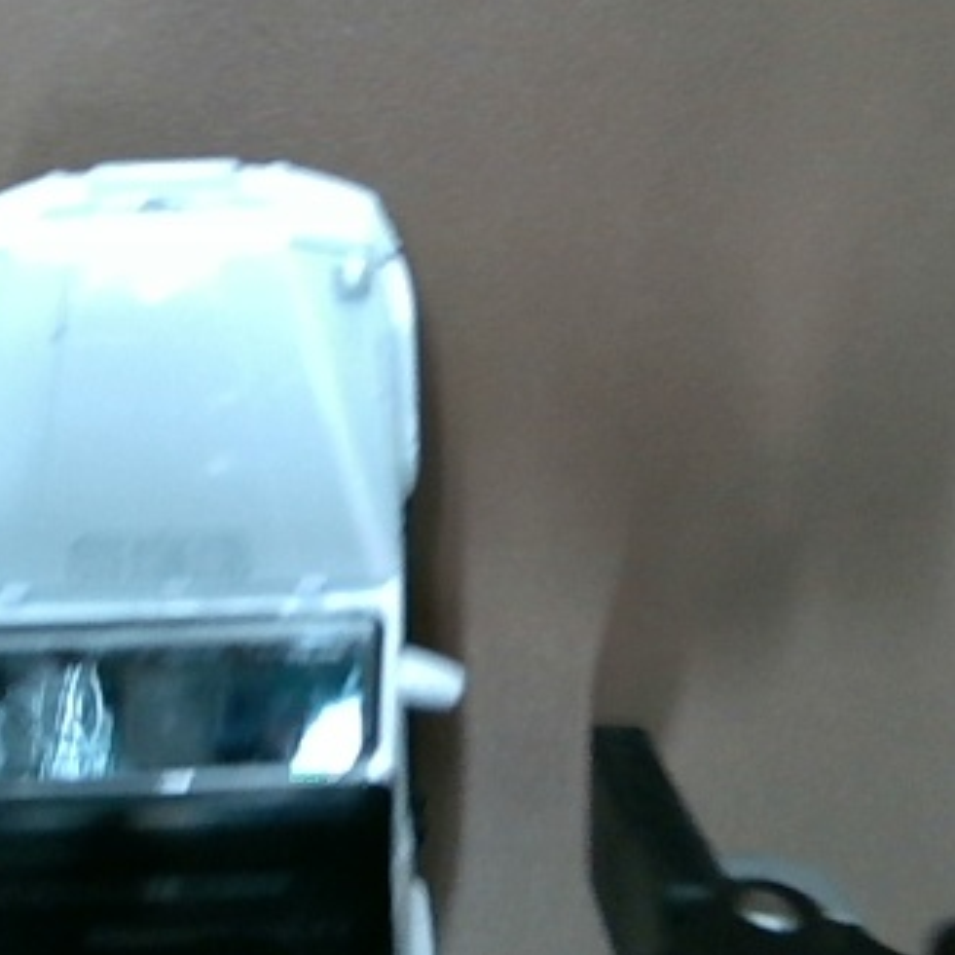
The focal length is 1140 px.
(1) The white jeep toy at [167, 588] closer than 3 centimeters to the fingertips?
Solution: Nope.
